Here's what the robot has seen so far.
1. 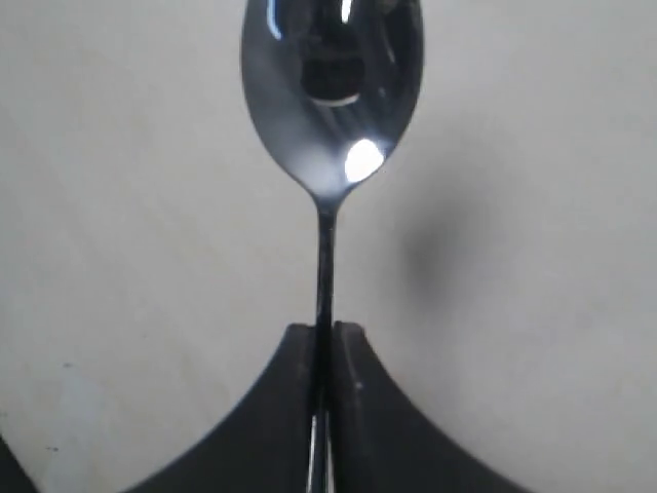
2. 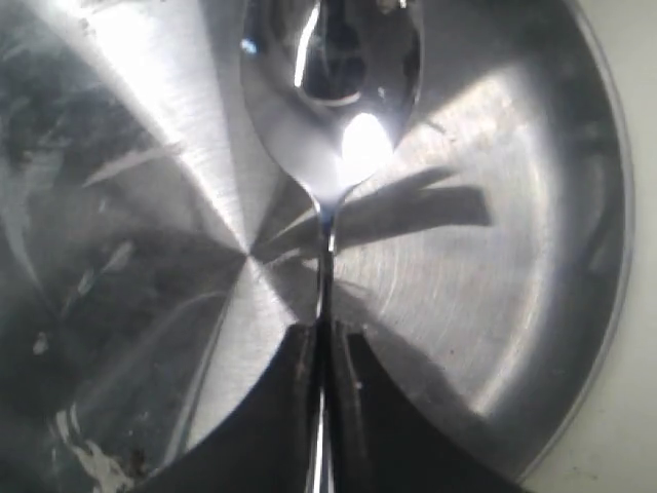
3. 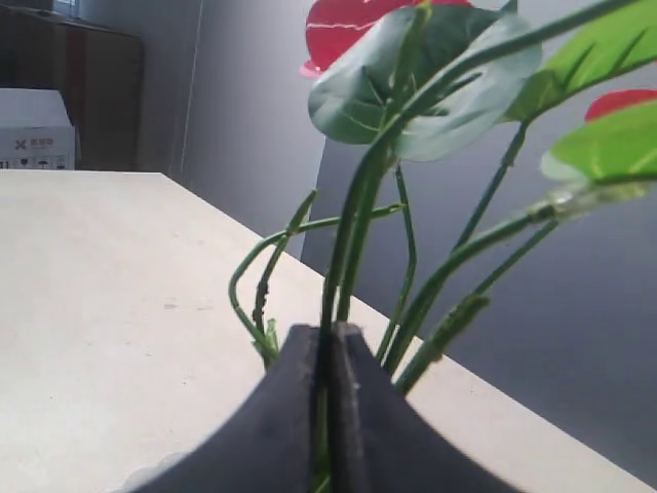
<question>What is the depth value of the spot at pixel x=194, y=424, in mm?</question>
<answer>323 millimetres</answer>
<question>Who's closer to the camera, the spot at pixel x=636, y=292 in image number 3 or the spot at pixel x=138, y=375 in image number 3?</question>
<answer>The spot at pixel x=138, y=375 in image number 3</answer>
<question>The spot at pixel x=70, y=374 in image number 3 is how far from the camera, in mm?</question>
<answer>344 millimetres</answer>
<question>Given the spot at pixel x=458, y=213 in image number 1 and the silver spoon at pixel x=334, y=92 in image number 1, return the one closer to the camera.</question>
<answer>The silver spoon at pixel x=334, y=92 in image number 1</answer>
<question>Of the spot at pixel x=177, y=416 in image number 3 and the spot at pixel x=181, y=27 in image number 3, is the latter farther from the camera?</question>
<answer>Yep</answer>
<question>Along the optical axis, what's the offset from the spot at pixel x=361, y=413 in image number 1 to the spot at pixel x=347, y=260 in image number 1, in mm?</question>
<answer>100 millimetres</answer>
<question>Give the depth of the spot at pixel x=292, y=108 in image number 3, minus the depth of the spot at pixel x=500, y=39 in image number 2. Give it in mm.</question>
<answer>1004 millimetres</answer>
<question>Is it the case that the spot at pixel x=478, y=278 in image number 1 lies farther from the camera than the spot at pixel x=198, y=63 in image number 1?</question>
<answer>Nope</answer>
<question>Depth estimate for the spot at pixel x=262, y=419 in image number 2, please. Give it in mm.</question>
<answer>77 millimetres</answer>
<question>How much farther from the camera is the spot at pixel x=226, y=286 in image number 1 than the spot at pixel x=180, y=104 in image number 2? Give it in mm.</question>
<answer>26 millimetres</answer>
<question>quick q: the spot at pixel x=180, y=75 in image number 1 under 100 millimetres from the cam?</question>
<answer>Nope</answer>
